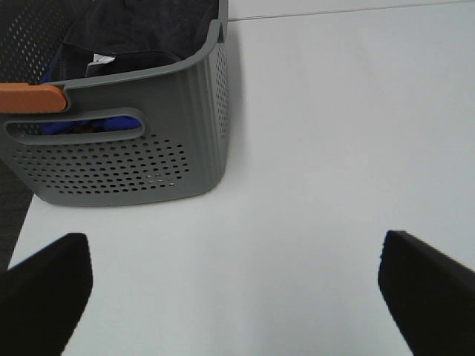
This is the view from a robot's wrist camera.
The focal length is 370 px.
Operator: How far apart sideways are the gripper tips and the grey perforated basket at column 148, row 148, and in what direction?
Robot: 8.1 cm left
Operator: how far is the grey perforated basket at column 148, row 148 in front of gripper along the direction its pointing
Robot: 23.6 cm
